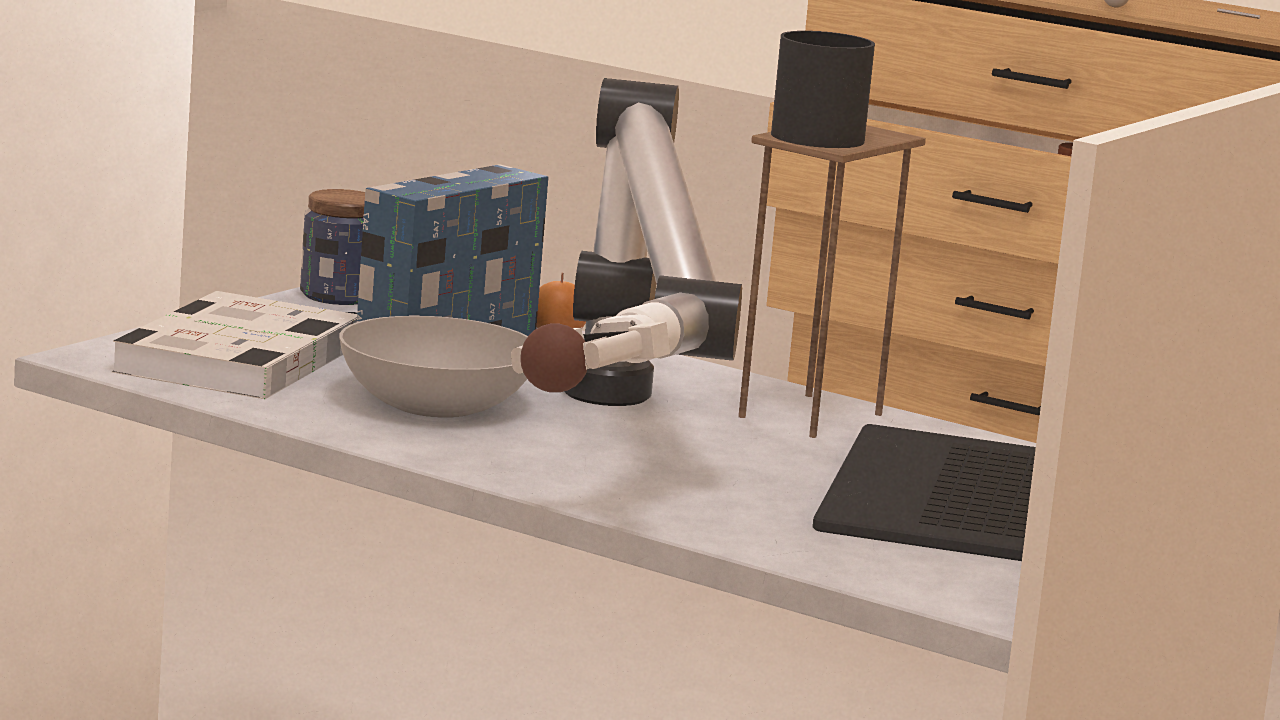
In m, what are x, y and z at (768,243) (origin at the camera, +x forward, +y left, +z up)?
(6.748, -0.263, 0.238)

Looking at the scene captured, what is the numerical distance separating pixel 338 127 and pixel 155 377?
440.6 cm

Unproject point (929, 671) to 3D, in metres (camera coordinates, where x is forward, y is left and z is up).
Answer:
(4.376, -0.384, -0.413)

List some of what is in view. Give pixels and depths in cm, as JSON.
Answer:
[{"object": "jar", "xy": [332, 246], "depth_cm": 345.5}, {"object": "book", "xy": [234, 344], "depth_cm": 317.2}]

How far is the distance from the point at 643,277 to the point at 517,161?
4.172 meters

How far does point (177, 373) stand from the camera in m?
3.137

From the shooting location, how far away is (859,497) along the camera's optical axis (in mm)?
2933

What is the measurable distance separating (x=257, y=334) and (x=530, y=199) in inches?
12.64

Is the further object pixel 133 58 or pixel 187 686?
pixel 187 686

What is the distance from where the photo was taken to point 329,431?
3.030 meters

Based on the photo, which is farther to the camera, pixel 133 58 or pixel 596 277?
pixel 133 58

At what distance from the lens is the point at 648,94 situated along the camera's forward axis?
10.536 feet

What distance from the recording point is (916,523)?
287.4 centimetres

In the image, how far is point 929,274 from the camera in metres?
4.710

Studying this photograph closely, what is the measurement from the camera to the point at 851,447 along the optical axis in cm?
309.1

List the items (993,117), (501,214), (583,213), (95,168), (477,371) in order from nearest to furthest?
1. (477,371)
2. (501,214)
3. (95,168)
4. (993,117)
5. (583,213)

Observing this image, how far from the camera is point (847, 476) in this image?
9.817ft

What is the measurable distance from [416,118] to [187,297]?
72.63 inches
